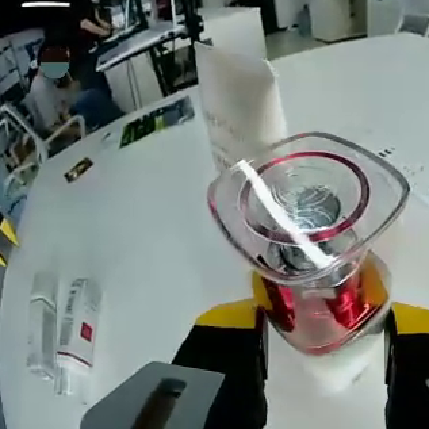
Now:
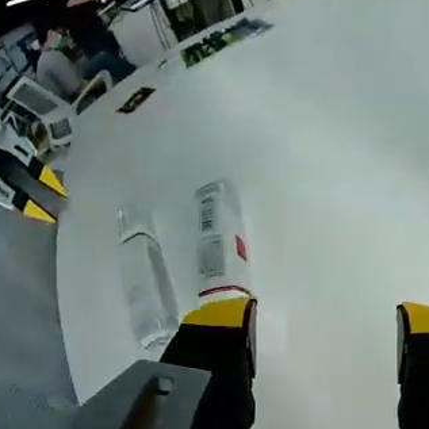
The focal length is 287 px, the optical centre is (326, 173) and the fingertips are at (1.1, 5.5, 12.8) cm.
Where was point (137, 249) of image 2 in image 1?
[37, 309]
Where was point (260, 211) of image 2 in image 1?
[120, 304]
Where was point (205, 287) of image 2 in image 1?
[59, 349]
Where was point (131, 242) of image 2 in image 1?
[35, 304]
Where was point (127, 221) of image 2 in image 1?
[37, 286]
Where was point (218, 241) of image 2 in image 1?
[71, 323]
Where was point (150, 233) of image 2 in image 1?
[50, 300]
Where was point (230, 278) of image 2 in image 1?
[71, 350]
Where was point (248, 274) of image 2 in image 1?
[90, 350]
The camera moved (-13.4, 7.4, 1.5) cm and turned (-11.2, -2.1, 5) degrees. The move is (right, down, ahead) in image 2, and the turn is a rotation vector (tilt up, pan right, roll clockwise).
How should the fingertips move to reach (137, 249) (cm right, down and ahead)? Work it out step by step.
Same point in image 1: (37, 309)
Lens distortion: too large to triangulate
Estimated depth: about 16.4 cm
Right of the camera: about -13.3 cm
Down from the camera: about 5.4 cm
From the fingertips = (right, down, depth) - fingertips = (-13.3, 5.4, 16.4) - (1.1, 5.5, 12.8) = (-14.4, -0.1, 3.6) cm
Between the fingers? no
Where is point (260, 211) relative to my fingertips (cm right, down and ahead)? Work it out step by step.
Same point in image 1: (120, 304)
Lens distortion: too large to triangulate
Estimated depth: about 20.4 cm
Right of the camera = (x - centre x) * depth / focal length = (260 - 326) * 20.4 / 287 = -4.7 cm
Down from the camera = (y - centre y) * depth / focal length = (211 - 173) * 20.4 / 287 = 2.7 cm
From the fingertips = (right, down, depth) - fingertips = (-4.7, 2.7, 20.4) - (1.1, 5.5, 12.8) = (-5.8, -2.8, 7.6) cm
Between the fingers? no
